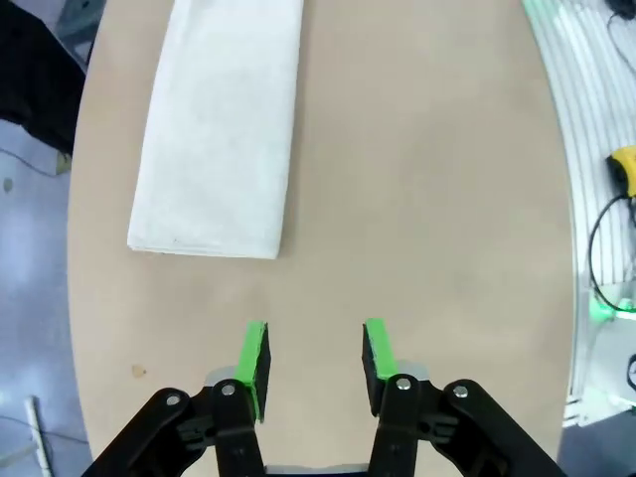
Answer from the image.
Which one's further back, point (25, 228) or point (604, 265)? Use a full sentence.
Of the pair point (25, 228) and point (604, 265), the one farther out is point (25, 228).
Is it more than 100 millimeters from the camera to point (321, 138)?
Yes.
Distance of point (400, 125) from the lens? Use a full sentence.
The range from the camera to point (400, 125) is 355 millimeters.
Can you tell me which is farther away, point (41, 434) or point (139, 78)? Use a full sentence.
In terms of distance to the camera, between point (41, 434) and point (139, 78) the larger belongs to point (41, 434).
